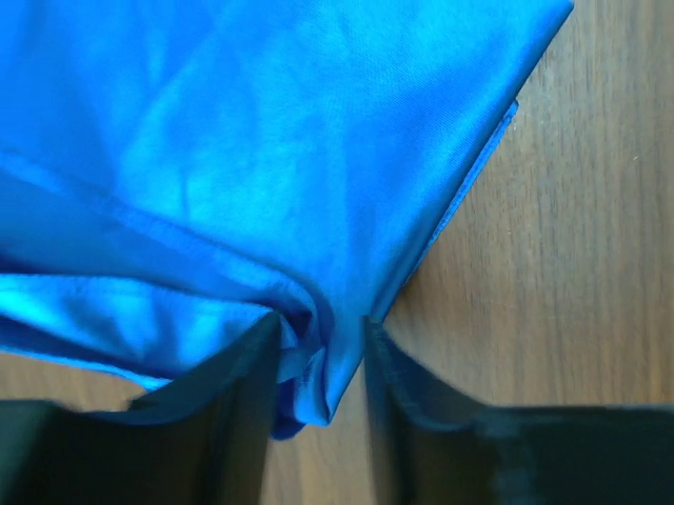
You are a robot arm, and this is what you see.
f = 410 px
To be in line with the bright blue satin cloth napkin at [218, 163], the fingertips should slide 39 mm left.
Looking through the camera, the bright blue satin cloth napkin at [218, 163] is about 157 mm away.
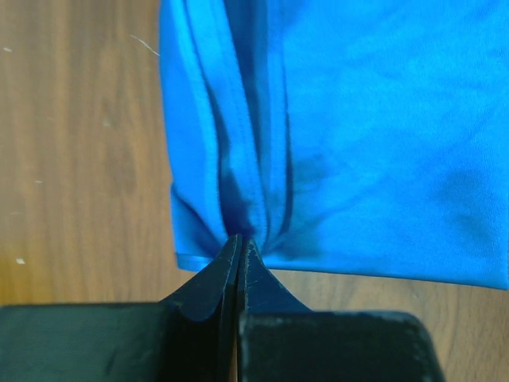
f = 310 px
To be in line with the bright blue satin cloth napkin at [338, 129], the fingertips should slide 53 mm right.
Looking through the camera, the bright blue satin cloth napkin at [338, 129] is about 175 mm away.
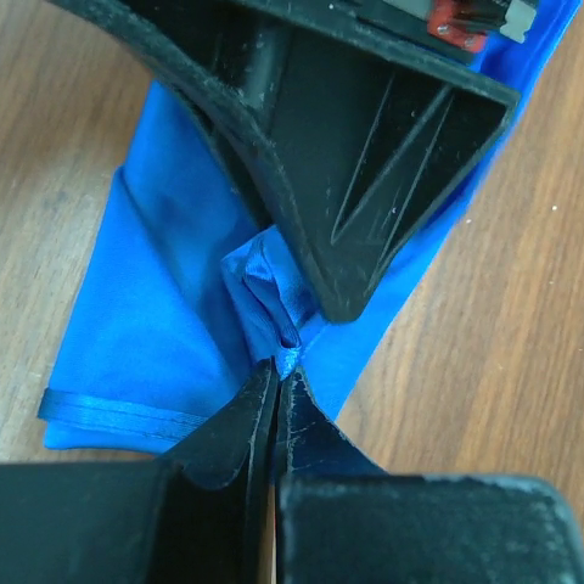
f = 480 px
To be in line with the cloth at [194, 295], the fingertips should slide 30 mm left.
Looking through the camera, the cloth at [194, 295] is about 158 mm away.
